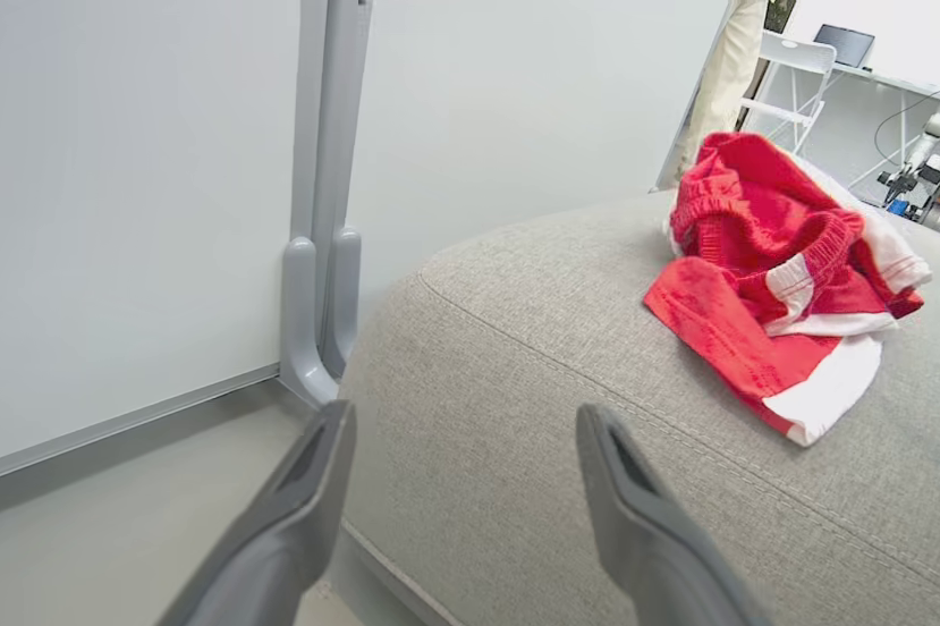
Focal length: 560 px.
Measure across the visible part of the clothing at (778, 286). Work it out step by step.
True size ≈ 15.4 cm
Opposite edges: (671, 212), (880, 357)
Size in pixels = √((880 - 671)² + (357 - 212)²) = 254 px
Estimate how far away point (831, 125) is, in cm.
312.6
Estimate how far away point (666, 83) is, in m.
1.081
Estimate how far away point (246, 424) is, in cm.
67.6
